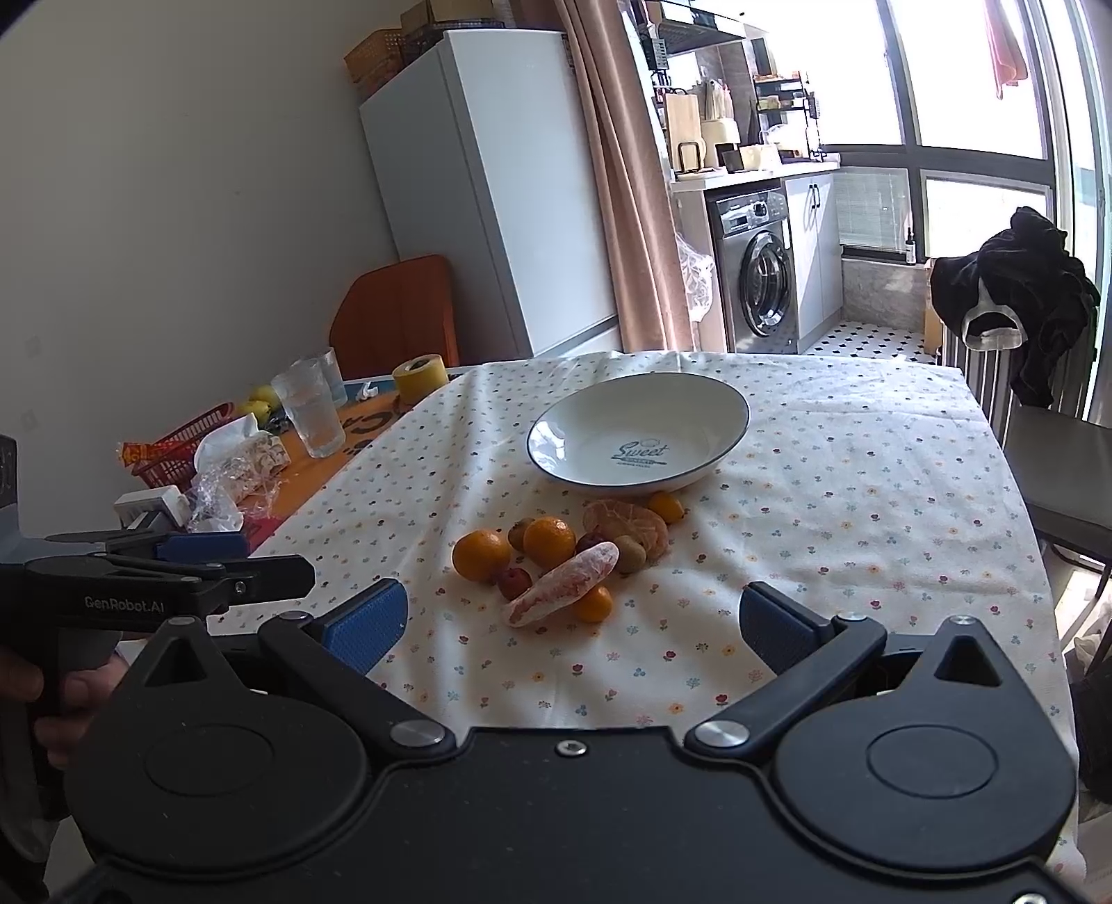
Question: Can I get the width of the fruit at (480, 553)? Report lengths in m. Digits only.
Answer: 0.041

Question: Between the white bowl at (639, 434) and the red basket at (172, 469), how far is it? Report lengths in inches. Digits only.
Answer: 29.0

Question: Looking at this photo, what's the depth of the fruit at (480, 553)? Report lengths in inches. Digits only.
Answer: 14.7

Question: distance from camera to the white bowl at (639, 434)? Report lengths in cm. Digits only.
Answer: 51.7

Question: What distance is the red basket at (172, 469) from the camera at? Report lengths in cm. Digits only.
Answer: 66.3

